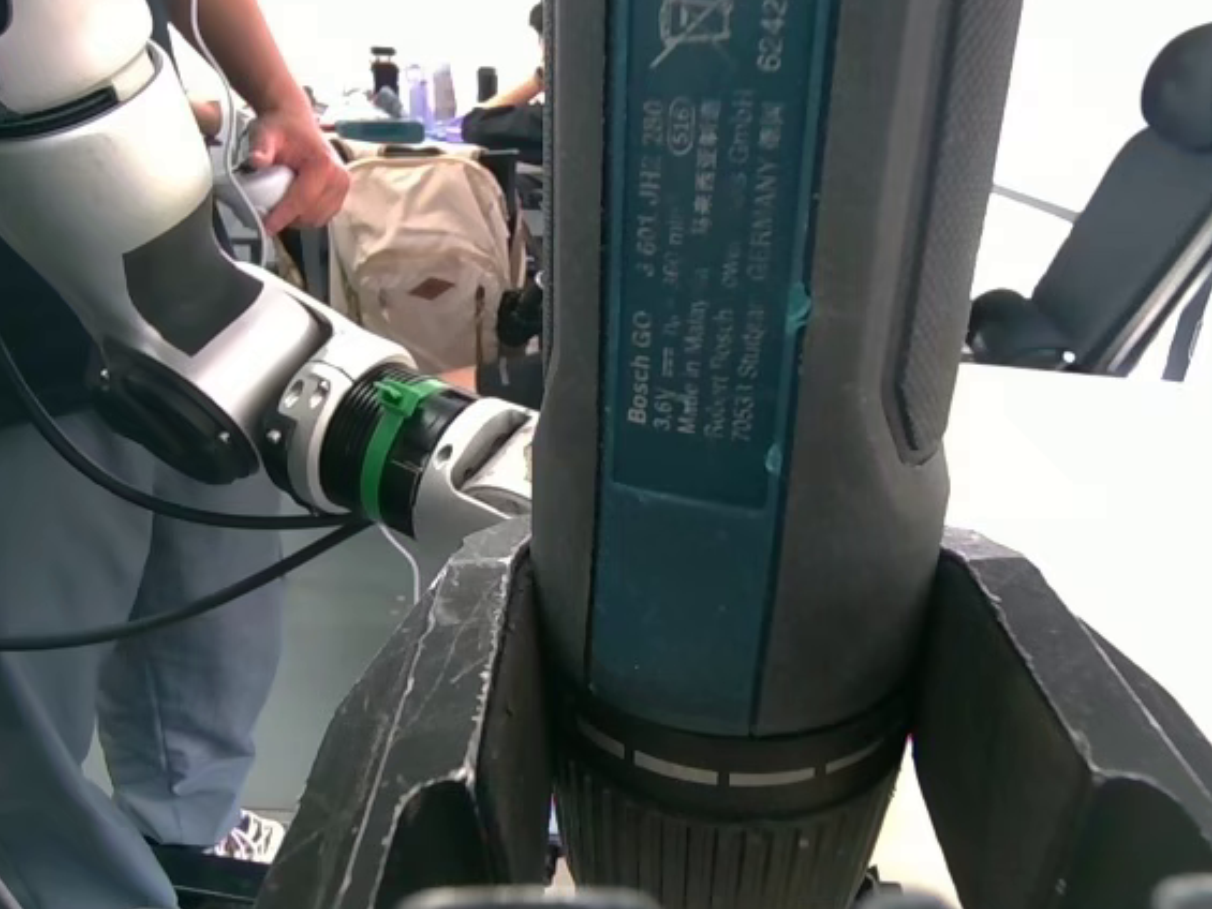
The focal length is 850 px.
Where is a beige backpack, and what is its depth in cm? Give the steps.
Pixel: (442, 226)
Edge pixels: (331, 253), (523, 269)
Span in pixels = √((523 - 331)² + (269 - 253)²) = 193 px
Actual span ≈ 28.5 cm
Distance = focal length × actual span / span in pixels = 850 × 28.5 / 193 = 125.5 cm
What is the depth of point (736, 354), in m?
0.06
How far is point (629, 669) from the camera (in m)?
0.07
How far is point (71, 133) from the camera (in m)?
0.23
